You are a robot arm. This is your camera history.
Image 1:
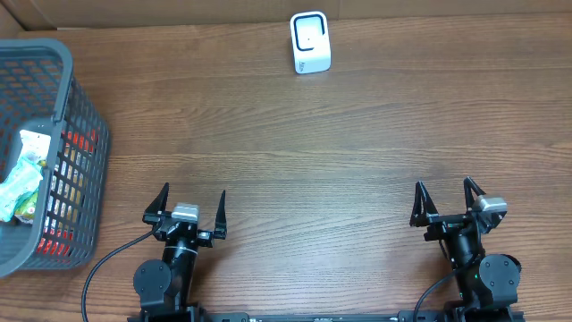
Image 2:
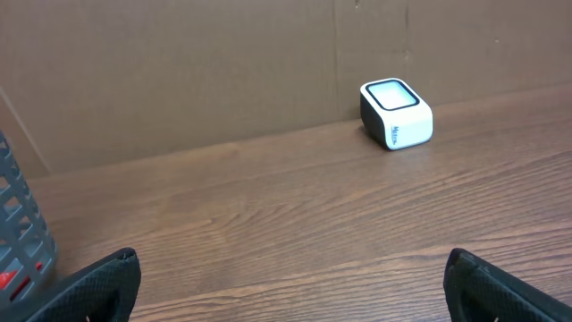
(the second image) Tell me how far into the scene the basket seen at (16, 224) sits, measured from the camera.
It's about 23.6 cm away.
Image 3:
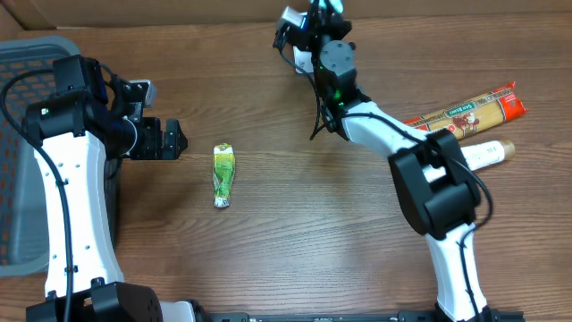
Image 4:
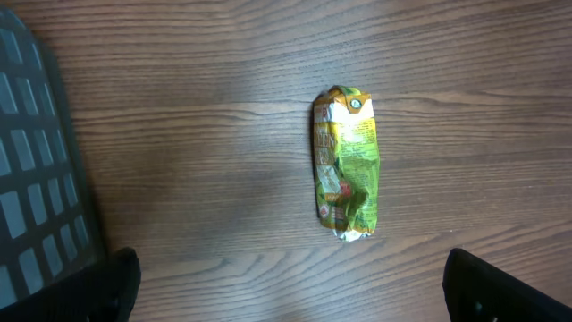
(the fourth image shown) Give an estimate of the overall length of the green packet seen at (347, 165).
close to 14.4 cm
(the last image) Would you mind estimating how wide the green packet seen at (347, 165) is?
About 6.7 cm across.
